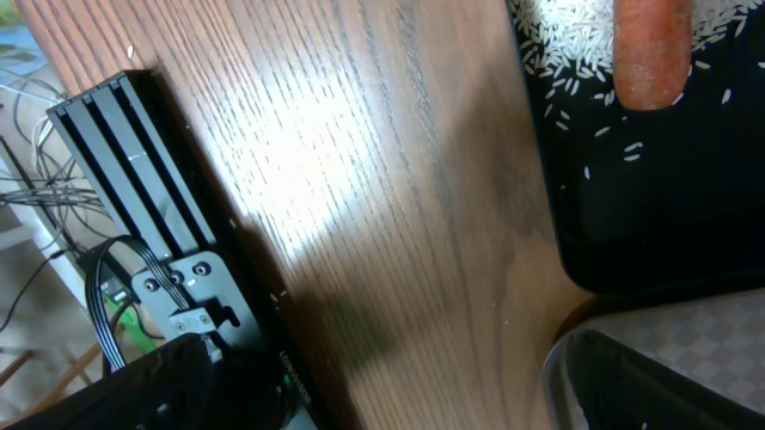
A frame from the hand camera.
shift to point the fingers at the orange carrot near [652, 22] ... 10.9 cm right; 7.4 cm up
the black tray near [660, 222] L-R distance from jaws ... 14.9 cm right
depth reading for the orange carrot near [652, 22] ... 15.6 cm
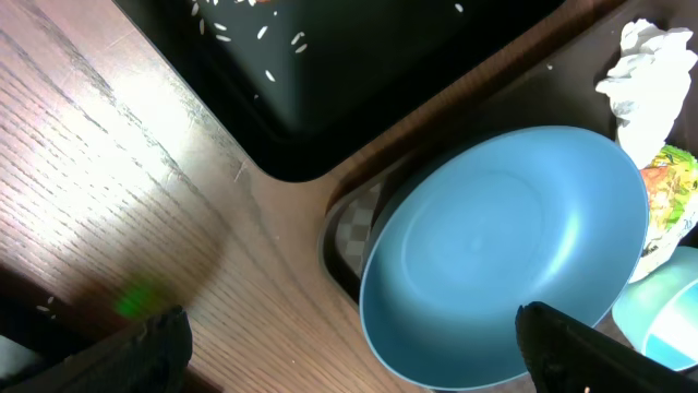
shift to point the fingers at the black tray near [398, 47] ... 2.7 cm right; 6.1 cm up
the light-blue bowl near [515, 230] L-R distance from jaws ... 12.5 cm right
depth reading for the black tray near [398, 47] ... 20.0 cm
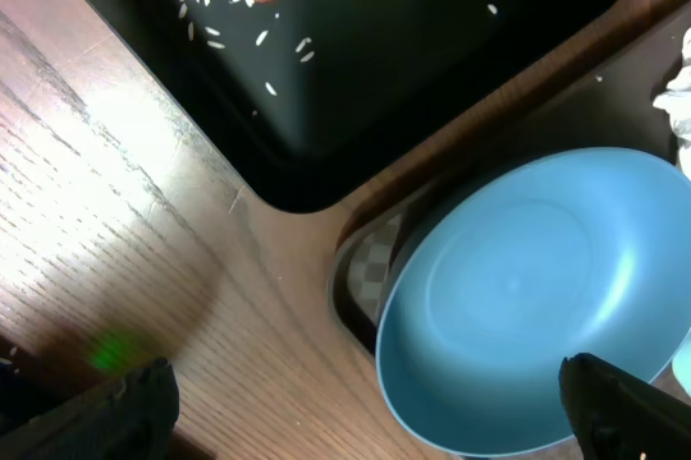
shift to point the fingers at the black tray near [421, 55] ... 2.7 cm right; 6.1 cm up
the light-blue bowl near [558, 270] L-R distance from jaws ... 12.5 cm right
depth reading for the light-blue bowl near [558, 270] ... 27.0 cm
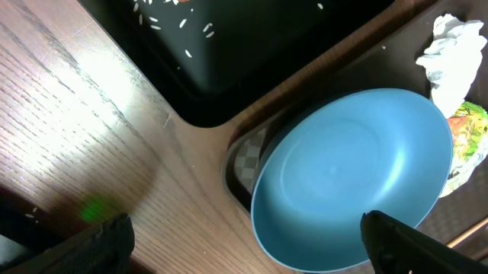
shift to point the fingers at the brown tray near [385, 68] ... 13.4 cm right; 2.8 cm up
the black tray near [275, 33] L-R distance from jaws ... 2.5 cm right
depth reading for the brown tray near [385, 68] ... 23.5 cm
